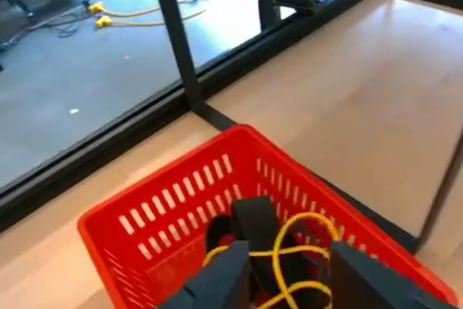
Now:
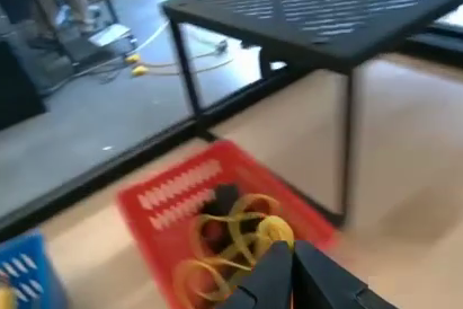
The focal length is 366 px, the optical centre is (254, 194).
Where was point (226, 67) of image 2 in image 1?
[199, 18]
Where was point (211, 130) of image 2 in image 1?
[209, 102]
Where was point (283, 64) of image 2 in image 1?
[292, 11]
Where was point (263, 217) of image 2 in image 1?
[314, 248]
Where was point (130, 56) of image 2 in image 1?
[92, 5]
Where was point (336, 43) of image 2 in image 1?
out of view
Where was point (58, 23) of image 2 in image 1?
out of view
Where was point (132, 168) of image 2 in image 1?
[105, 160]
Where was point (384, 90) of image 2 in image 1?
[432, 45]
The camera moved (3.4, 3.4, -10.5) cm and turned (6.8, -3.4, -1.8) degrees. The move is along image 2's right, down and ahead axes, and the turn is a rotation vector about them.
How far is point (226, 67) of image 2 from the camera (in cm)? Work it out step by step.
Match in image 1: (199, 18)
Lens distortion: small
Without the rotation = (199, 18) rotated by (-6.8, 3.4, 1.8) degrees = (228, 69)
Shift in x = 228 - 226 = 2 px, too small to triangulate
Depth by eye ≈ 254.3 cm
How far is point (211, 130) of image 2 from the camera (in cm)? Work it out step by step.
Match in image 1: (209, 102)
Lens distortion: small
Without the rotation = (209, 102) rotated by (-6.8, 3.4, 1.8) degrees = (234, 146)
Shift in x = 234 - 211 = 23 px
Pixels from centre = 234 - 254 = -20 px
Depth = (focal length × move right - pixels from centre × move ahead) / shift = (366 × 3.4 - (-20) × (-10.5)) / 23 = (1244.4 - 210) / 23 = 1034.4 / 23 = 45.0 cm
